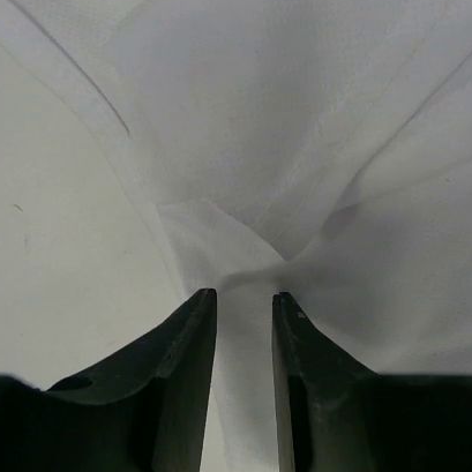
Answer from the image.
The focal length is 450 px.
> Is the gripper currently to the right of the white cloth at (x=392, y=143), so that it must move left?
Nope.
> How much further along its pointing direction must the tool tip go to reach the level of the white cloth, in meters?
0.013
